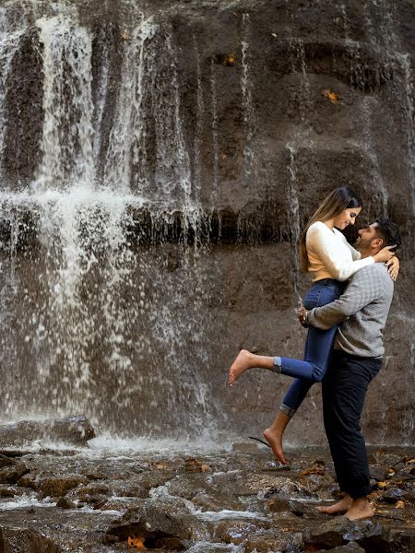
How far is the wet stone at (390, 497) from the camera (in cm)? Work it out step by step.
Endpoints: (381, 497), (403, 497)
Real span ≈ 16.4 cm
Apparent span = 403 − 381 = 22 px
Focal length ≈ 750 px
Depth = focal length × real span ÷ apparent span = 750 × 16.4 ÷ 22 = 559.1 cm
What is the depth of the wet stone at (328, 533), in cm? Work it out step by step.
Endpoints: (303, 541), (353, 527)
Real span ≈ 28.2 cm
Apparent span = √((353 − 303)² + (541 − 527)²) = 52 px
Depth = focal length × real span ÷ apparent span = 750 × 28.2 ÷ 52 = 406.7 cm
